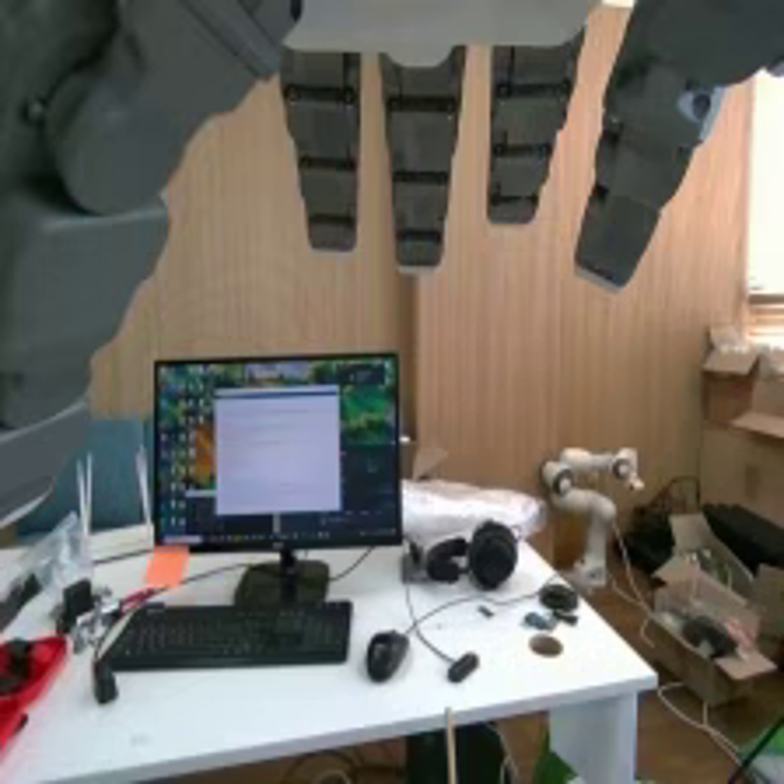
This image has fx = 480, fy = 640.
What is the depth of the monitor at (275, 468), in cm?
104.2
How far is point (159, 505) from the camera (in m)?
1.030
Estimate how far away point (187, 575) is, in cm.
112.0
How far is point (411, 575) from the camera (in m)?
1.115
